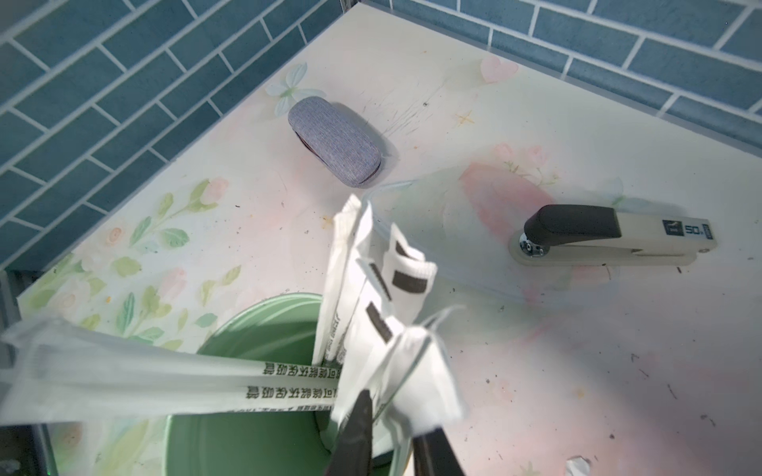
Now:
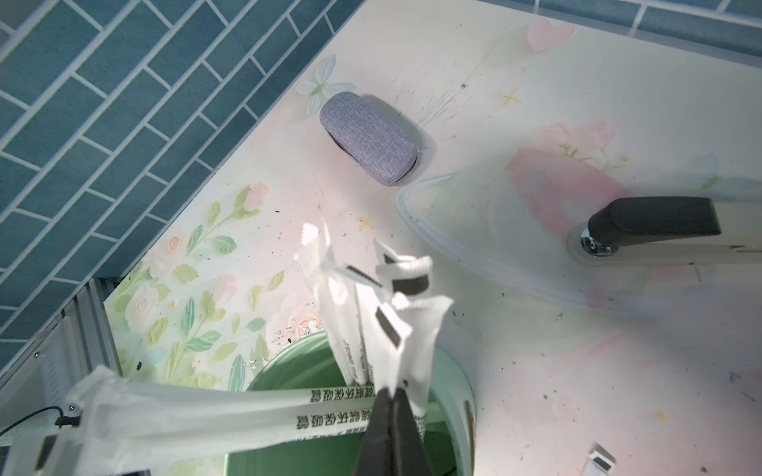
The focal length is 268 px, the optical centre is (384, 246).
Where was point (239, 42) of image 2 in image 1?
[208, 36]
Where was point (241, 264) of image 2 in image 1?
[193, 258]
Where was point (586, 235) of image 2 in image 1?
[524, 238]
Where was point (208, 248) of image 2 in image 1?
[156, 240]
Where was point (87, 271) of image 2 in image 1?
[2, 261]
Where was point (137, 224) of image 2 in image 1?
[70, 212]
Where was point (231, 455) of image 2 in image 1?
[174, 418]
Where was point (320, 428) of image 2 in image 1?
[270, 400]
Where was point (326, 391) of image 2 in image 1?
[280, 365]
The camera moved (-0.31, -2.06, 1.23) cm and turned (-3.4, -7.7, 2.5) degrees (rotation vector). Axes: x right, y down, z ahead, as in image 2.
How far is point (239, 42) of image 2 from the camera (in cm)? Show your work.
Same point in image 1: (208, 36)
Lens distortion: small, but non-square pixels can throw off triangulation
Depth by eye ≈ 42.4 cm
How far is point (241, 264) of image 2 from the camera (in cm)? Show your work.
Same point in image 1: (193, 258)
Lens distortion: small
Corrected for the turn = (193, 258) rotated by (3.4, 7.7, -2.5) degrees = (243, 249)
Shift in y = 249 - 264 = -15 px
Pixels from centre = 249 - 246 = 3 px
Depth = (focal length × move down - pixels from centre × move ahead) / shift = (268 × (-2.06) - 3 × 1.23) / (-15) = (-552.08 - 3.69) / (-15) = -555.77 / (-15) = 37.1 cm
